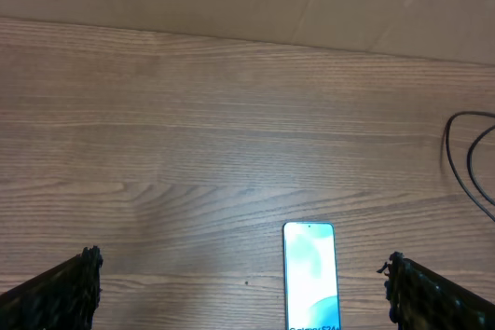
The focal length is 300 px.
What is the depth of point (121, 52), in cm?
48.1
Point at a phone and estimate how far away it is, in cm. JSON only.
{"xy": [309, 237], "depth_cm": 43.8}
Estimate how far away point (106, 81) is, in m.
0.46
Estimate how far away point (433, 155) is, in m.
0.51
